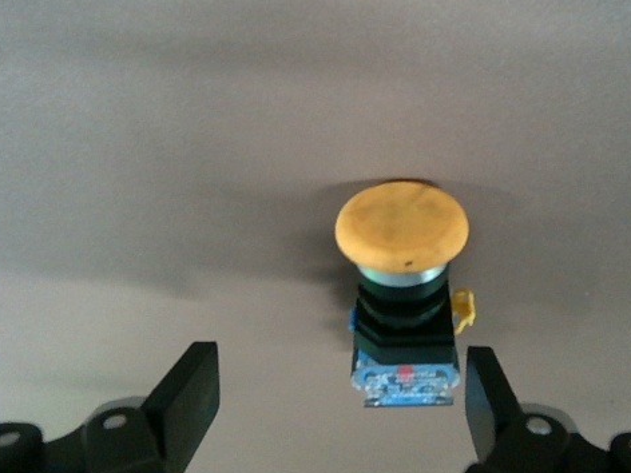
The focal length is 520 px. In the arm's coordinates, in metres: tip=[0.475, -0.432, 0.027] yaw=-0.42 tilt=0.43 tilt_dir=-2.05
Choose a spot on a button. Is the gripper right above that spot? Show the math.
Button: pixel (401, 282)
Going straight down, the gripper lands at: (344, 357)
Gap right in the picture ≈ 0.018 m
Gap up in the picture ≈ 0.040 m
Picture right, in the arm's axes = (cos(yaw), sin(yaw)) = (cos(-0.42), sin(-0.42)) = (0.913, -0.408)
Picture up, in the arm's axes = (-sin(yaw), cos(yaw)) = (0.408, 0.913)
Move = gap right × picture right + gap up × picture up = 0.018 × (0.913, -0.408) + 0.040 × (0.408, 0.913) = (0.033, 0.029) m
New position = tip + move = (0.475, -0.432) + (0.033, 0.029) = (0.508, -0.403) m
Length of the move = √(0.033² + 0.029²) = 0.044 m
Lined up (within 0.02 m)? 0.044 ≥ 0.02, so no
